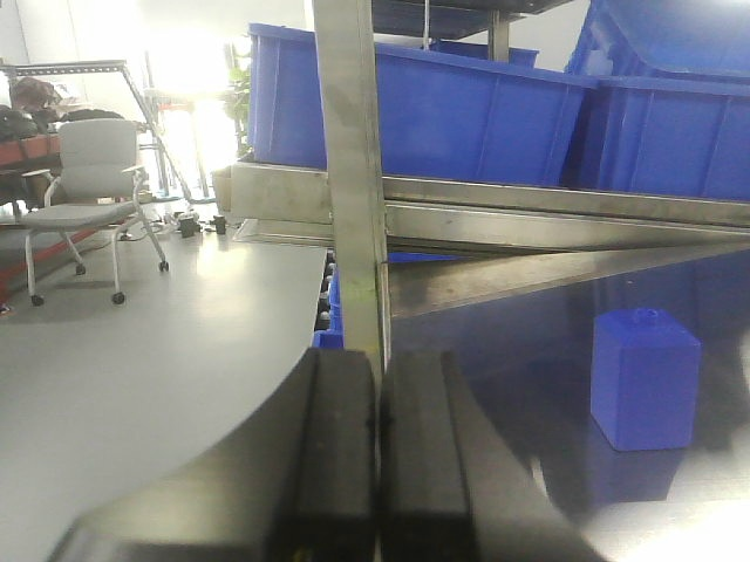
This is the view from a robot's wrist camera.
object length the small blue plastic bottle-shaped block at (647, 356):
8.0 cm.
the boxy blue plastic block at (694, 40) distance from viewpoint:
101.9 cm.
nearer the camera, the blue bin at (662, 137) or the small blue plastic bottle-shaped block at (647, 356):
The small blue plastic bottle-shaped block.
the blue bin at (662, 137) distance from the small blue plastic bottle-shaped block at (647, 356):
53.4 cm.
